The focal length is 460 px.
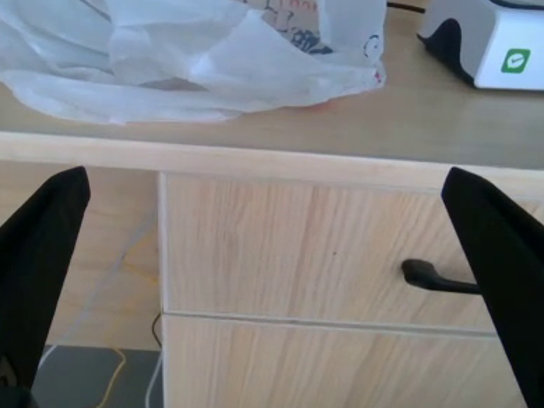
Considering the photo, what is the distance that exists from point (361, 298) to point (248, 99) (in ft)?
0.562

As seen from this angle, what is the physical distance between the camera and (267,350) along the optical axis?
0.372m

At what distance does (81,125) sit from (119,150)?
2.9 centimetres

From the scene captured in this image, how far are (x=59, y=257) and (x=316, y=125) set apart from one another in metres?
0.205

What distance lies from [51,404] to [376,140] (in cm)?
106.1

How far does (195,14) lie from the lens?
6.66 inches

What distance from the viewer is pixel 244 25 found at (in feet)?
0.578

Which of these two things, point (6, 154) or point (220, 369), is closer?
point (6, 154)

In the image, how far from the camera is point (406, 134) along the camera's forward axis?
0.285m

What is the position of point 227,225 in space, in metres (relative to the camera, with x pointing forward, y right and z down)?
(0.288, -0.030, 0.014)

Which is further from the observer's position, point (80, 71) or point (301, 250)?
point (301, 250)

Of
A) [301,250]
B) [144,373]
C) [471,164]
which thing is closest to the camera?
[471,164]

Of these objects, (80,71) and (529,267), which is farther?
(80,71)

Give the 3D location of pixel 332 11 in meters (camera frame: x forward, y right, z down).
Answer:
(0.325, 0.041, -0.135)

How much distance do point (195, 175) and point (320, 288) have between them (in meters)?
0.127

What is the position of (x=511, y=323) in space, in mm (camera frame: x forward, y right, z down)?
(102, 50, 26)

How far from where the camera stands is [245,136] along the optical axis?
0.260 meters

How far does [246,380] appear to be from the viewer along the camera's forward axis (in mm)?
399

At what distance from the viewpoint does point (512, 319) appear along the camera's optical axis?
101 millimetres

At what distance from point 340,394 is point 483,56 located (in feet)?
0.988

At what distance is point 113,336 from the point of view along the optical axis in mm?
1105

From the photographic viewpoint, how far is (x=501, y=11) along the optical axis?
0.328 meters

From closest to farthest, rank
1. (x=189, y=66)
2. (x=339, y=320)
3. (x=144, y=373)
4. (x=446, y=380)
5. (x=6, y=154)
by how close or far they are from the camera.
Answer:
1. (x=189, y=66)
2. (x=6, y=154)
3. (x=339, y=320)
4. (x=446, y=380)
5. (x=144, y=373)
